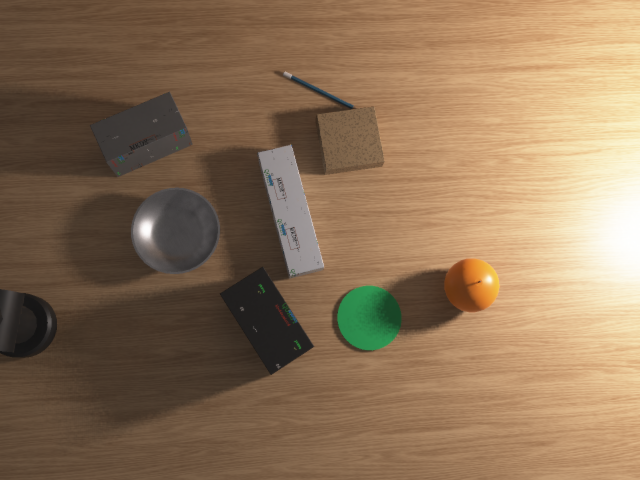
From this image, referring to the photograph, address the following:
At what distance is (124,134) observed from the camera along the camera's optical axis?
1009mm

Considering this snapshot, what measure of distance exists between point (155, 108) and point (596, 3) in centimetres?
73.2

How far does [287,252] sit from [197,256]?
0.433 ft

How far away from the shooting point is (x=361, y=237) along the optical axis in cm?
108.5

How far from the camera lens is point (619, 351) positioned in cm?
108.0

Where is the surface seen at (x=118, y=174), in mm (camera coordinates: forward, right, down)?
(1065, -297, -97)

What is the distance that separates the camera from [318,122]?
3.550 ft

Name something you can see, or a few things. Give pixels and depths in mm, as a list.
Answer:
- bowl [175,230]: 1063 mm
- box [141,134]: 1010 mm

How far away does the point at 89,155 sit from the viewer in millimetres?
1079

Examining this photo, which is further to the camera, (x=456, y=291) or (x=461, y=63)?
(x=461, y=63)

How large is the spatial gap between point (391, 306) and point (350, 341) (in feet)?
0.262

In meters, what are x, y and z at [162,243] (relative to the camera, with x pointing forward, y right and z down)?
(1.059, -0.231, 0.005)

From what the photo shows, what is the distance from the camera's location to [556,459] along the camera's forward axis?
1045 mm

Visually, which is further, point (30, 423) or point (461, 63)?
point (461, 63)

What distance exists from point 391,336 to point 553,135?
41.0cm

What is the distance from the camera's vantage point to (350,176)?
1101 mm

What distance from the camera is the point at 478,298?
1.012 metres
